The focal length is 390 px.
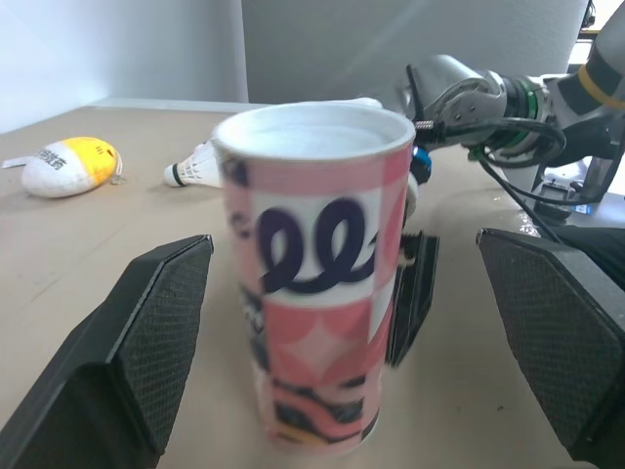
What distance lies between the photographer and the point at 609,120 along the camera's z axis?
1.032ft

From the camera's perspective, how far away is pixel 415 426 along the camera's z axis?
0.596ft

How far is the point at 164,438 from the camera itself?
0.224 ft

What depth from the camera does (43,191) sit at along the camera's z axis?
386 mm

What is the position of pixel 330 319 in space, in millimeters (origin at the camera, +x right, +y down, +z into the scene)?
(6, 29, 131)

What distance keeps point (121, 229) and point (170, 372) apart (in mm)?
343

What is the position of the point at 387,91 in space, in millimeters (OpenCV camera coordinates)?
(57, -111, 300)

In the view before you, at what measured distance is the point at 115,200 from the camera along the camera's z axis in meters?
0.430

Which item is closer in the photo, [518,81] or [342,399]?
[342,399]

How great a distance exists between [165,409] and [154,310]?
0.73 inches

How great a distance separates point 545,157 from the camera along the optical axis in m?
0.330

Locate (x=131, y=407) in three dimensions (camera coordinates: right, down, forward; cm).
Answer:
(-2.9, 2.8, 6.1)

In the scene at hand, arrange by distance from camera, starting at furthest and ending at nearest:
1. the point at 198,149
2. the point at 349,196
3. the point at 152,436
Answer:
1. the point at 198,149
2. the point at 349,196
3. the point at 152,436

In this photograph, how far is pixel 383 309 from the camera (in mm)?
142

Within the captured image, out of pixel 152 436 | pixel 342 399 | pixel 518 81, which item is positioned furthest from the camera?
pixel 518 81

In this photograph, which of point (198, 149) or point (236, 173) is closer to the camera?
point (236, 173)

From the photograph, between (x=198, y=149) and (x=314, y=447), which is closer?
(x=314, y=447)

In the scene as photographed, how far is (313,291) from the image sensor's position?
125mm

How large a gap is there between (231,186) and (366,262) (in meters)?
0.049

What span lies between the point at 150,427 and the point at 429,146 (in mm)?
268

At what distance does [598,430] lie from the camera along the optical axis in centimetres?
6.1
